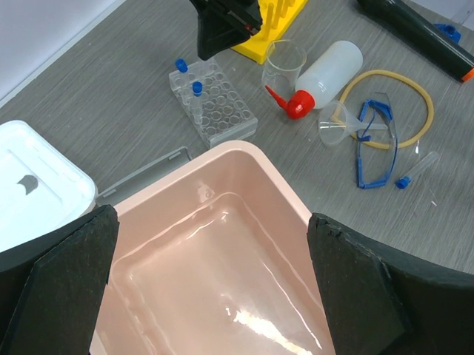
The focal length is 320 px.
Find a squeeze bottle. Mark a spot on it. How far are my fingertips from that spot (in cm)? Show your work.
Where the fingertips would meet: pixel (211, 217), depth ≈ 14.9 cm
Squeeze bottle: pixel (337, 66), depth ≈ 46.8 cm
Ahead = object depth - fingertip depth = 46.8 - 14.9 = 31.9 cm
Right of the fingertips ≈ 17.8 cm
Down from the fingertips ≈ -18.3 cm
Total distance = √(ahead² + right² + down²) = √(31.9² + 17.8² + (-18.3)²) = 40.9 cm
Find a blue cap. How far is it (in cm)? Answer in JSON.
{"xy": [180, 63], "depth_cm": 41.8}
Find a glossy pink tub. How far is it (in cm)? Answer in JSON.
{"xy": [212, 292], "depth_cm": 39.6}
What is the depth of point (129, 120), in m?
0.485
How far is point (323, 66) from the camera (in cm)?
46.6
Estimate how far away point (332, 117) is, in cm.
48.1
